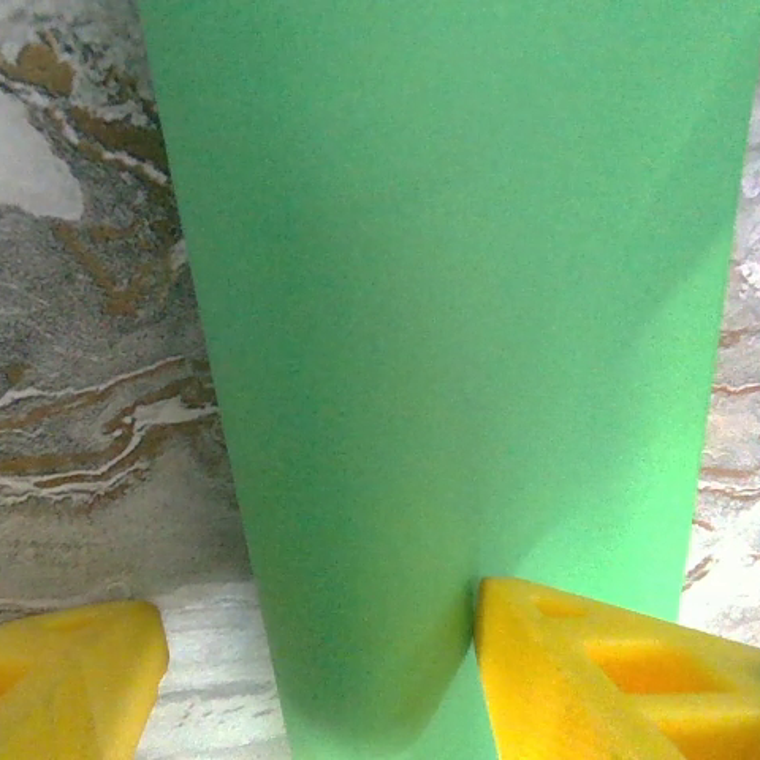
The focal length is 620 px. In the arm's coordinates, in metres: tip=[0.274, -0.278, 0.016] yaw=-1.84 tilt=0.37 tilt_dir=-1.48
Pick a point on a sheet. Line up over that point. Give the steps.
Sheet: pixel (461, 319)
Where the gripper would land: (303, 614)
Gap right in the image ≈ 0.022 m
Gap up in the image ≈ 0.043 m
Image right, in the arm's axes = (cos(yaw), sin(yaw)) = (cos(-1.84), sin(-1.84)) = (-0.266, -0.964)
Image up, in the arm's axes = (-sin(yaw), cos(yaw)) = (0.964, -0.266)
Move = gap right × image right + gap up × image up = 0.022 × (-0.266, -0.964) + 0.043 × (0.964, -0.266) = (0.036, -0.033) m
Goal = tip + move = (0.274, -0.278) + (0.036, -0.033) = (0.310, -0.311) m
Length of the move = √(0.036² + (-0.033)²) = 0.049 m
Lined up before the move (within 0.02 m)? 0.049 ≥ 0.02, so no
